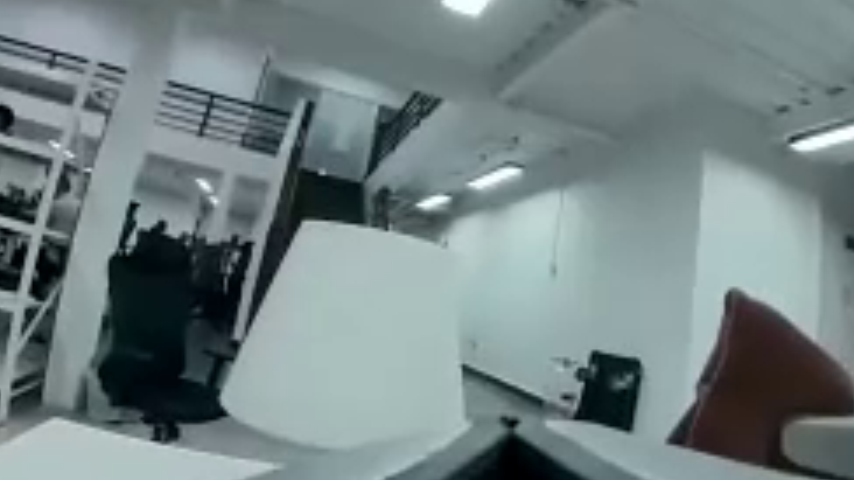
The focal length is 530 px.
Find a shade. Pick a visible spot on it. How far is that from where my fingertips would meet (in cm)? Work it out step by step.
Where the fingertips would meet: at (536, 411), depth ≈ 11.0 cm
Shade: at (362, 341), depth ≈ 40.6 cm
Forward = object depth - fingertip depth = 40.6 - 11.0 = 29.6 cm
Right of the fingertips ≈ -11.9 cm
Down from the fingertips ≈ 8.6 cm
Distance = √(forward² + right² + down²) = √(29.6² + (-11.9)² + 8.6²) = 33.0 cm
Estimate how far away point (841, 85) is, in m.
3.29
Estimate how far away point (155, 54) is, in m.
3.05
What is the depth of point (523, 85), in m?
3.70
